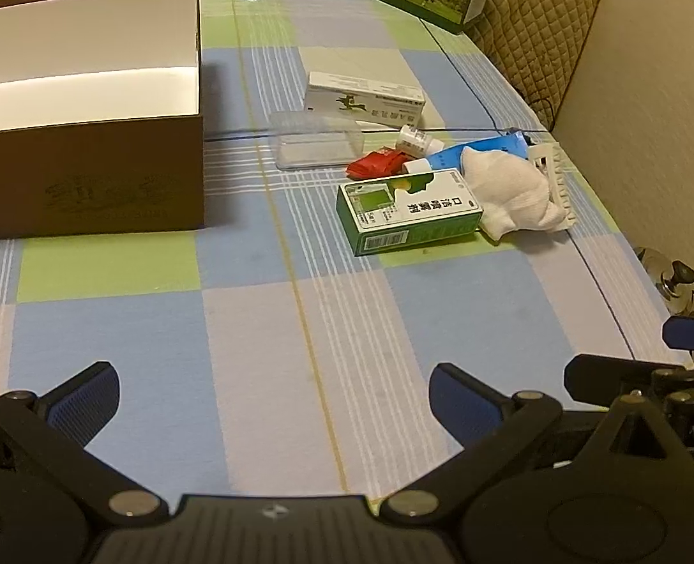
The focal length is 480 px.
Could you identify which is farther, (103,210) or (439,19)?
(439,19)

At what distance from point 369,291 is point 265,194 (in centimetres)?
12.8

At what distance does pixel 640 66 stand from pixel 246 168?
0.912 m

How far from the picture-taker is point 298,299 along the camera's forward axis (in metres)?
0.356

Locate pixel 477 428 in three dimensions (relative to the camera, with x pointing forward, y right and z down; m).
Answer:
(0.111, 0.033, 0.036)

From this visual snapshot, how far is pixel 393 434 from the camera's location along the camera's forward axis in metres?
0.311

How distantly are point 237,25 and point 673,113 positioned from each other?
2.803 feet

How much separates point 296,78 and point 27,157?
0.339m

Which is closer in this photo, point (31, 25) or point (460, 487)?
point (460, 487)

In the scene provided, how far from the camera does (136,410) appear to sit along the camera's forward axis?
0.280m

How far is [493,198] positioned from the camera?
0.409 meters

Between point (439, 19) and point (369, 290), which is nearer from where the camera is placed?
point (369, 290)

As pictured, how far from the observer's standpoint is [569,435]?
86 millimetres

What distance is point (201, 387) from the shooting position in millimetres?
301

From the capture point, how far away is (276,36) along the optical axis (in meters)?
0.563

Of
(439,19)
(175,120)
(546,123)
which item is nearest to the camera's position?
(175,120)

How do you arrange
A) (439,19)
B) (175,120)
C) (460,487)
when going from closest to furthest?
(460,487), (175,120), (439,19)

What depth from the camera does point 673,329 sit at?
0.741 ft

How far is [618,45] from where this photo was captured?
852 millimetres

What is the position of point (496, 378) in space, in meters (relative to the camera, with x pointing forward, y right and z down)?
(0.350, 0.117, 0.075)

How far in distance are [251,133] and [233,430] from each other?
292 millimetres

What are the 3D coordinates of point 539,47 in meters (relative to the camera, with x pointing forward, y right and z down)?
(0.919, 0.453, -0.511)

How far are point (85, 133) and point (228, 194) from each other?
0.154 meters
